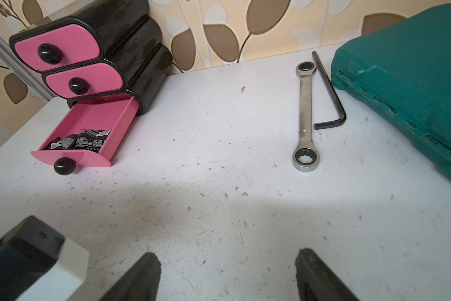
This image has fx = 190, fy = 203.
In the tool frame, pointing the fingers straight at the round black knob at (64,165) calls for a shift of 0.29m to the left and 0.08m down.
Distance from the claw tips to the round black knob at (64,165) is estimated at 0.38m.
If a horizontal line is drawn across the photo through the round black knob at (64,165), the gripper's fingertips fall below it.
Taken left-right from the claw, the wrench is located 0.11m to the right.
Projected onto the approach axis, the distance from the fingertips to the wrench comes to 0.17m.
